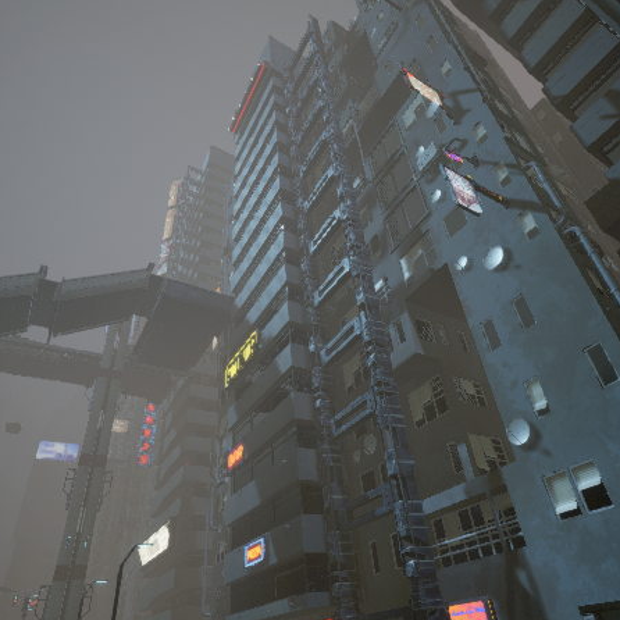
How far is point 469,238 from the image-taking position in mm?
18736

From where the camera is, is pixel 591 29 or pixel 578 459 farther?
pixel 591 29

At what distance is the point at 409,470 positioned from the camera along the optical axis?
52.5 ft

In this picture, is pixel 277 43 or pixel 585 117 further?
pixel 277 43

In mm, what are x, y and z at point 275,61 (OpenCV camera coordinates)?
(-3254, -24192, 45134)

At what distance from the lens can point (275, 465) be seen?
2221 centimetres

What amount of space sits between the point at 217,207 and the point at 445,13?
45.2 m

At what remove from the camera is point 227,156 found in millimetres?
77177

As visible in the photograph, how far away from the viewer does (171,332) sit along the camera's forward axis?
128ft

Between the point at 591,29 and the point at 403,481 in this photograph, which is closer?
the point at 403,481

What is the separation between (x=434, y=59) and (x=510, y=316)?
16.6 meters

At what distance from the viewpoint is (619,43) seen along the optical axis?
1673 cm

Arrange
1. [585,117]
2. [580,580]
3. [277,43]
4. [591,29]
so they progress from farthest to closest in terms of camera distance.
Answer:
[277,43] > [591,29] > [585,117] > [580,580]

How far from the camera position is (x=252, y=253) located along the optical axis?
34501mm

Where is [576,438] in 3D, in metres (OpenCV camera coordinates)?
(7.87, 3.81, 12.58)

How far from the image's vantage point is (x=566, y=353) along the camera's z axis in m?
13.6

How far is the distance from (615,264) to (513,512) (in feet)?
52.4

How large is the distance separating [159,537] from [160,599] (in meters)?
5.89

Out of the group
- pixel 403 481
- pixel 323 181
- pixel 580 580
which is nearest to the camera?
pixel 580 580

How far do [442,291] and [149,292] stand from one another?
24.2 meters

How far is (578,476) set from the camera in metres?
12.3

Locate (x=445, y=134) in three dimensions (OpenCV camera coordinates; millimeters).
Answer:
(6720, -8637, 22133)

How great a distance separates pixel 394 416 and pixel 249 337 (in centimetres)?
1616
